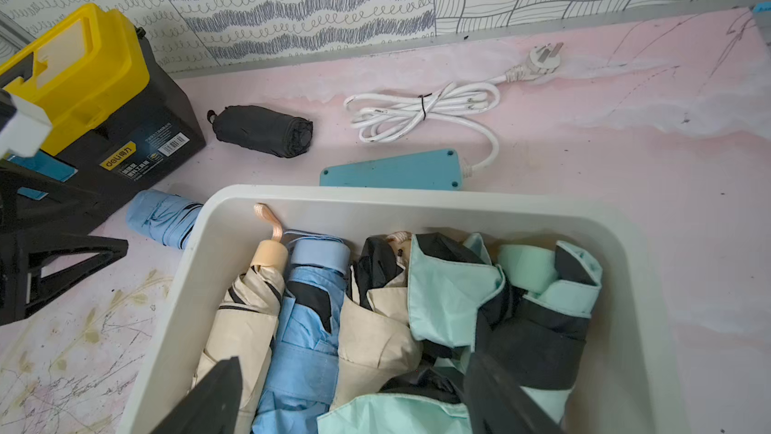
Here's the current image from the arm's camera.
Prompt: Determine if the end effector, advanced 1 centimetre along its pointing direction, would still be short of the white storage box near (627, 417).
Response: yes

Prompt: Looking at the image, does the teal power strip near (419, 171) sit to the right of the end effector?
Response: yes

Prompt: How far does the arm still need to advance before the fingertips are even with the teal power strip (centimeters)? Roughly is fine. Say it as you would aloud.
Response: twenty-five centimetres

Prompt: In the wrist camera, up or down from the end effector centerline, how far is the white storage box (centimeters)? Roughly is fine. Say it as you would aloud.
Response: down six centimetres

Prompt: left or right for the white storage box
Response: right

